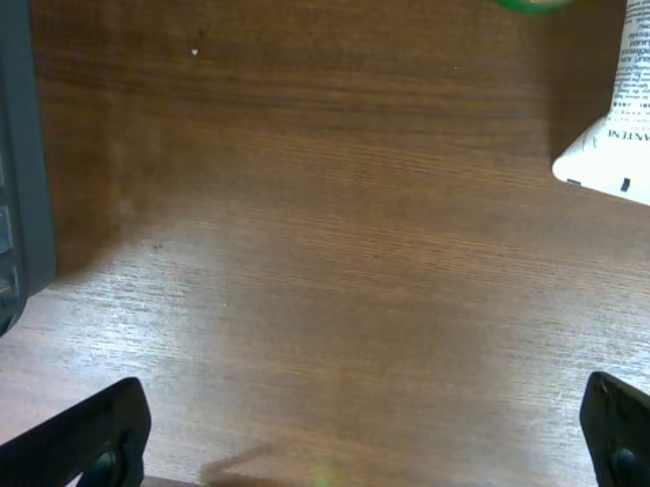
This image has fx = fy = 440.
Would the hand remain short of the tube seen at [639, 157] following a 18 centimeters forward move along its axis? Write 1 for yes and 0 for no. 0
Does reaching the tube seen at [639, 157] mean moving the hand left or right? right
